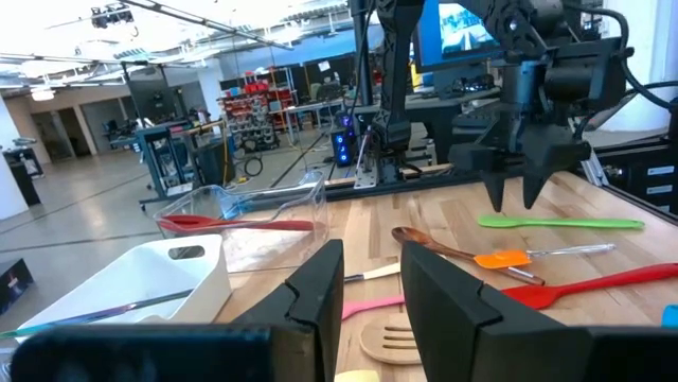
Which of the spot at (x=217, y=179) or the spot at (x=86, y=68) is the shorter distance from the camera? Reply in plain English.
The spot at (x=217, y=179) is in front.
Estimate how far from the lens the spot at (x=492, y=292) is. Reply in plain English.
The depth is 0.071 m.
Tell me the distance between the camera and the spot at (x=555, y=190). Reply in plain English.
That's 0.589 m.
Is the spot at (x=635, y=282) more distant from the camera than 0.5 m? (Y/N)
N.
